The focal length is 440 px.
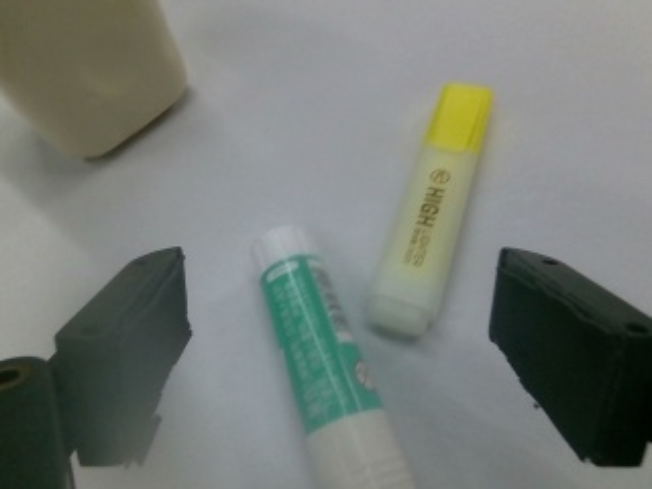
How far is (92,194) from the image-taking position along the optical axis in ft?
0.700

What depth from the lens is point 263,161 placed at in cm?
21.1

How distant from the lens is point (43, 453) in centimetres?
4.8

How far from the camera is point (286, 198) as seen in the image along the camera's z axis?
199 millimetres

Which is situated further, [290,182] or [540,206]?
[290,182]

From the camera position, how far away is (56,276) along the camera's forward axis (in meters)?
0.191

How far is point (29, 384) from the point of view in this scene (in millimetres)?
58

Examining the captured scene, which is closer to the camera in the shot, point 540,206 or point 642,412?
point 642,412

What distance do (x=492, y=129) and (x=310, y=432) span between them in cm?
15.4

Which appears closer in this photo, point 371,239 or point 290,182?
point 371,239

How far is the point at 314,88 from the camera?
0.768 ft

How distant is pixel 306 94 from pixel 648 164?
0.155 m

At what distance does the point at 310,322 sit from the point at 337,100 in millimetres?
131

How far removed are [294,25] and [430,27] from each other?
8.0 centimetres

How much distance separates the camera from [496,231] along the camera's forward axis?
0.178 metres

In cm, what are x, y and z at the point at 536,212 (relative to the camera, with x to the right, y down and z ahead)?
(8.4, -1.3, 18.1)

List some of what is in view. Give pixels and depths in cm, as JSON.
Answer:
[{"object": "cream cup", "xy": [68, 66], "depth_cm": 18.0}, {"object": "yellow highlighter", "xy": [435, 208], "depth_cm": 17.0}]

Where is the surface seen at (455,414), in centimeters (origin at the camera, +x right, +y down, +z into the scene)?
(4.2, 5.5, 14.5)
